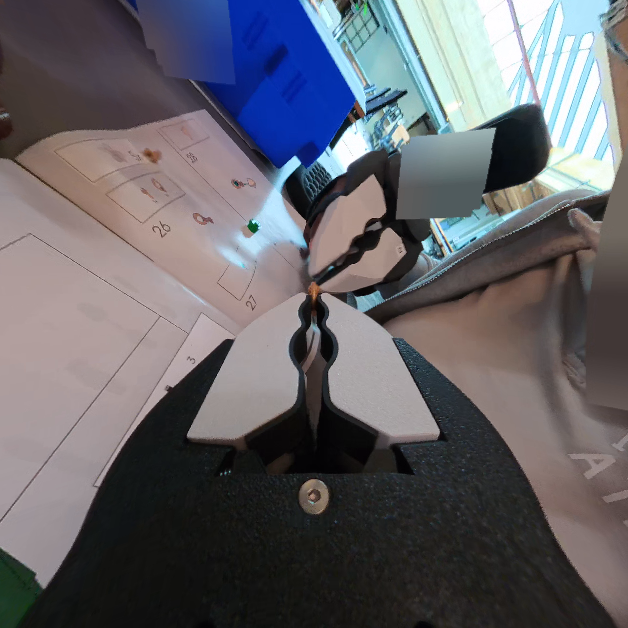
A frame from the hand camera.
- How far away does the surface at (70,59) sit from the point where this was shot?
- 153 millimeters or so.
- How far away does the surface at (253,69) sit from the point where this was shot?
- 235 millimeters or so.
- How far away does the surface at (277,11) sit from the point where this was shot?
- 206 millimeters or so.
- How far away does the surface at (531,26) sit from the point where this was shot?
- 3974 millimeters or so.
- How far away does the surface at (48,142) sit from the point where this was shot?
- 115 millimeters or so.
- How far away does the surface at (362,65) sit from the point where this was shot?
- 4794 millimeters or so.
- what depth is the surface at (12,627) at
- Looks like 63 millimeters.
